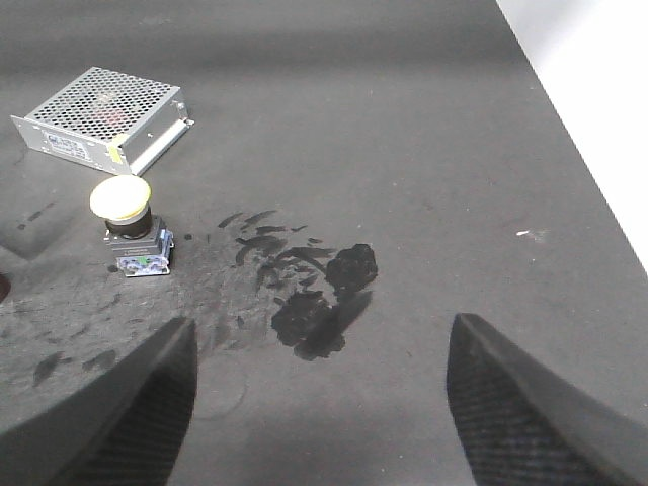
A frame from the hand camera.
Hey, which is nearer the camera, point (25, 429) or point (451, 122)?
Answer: Point (25, 429)
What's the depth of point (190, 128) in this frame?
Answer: ~20.2in
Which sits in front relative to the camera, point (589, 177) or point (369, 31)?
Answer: Point (589, 177)
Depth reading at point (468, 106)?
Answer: ~20.8in
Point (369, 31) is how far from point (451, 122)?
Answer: ~8.1in
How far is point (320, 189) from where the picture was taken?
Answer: ~17.7in
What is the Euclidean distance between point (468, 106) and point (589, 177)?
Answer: ~5.6in
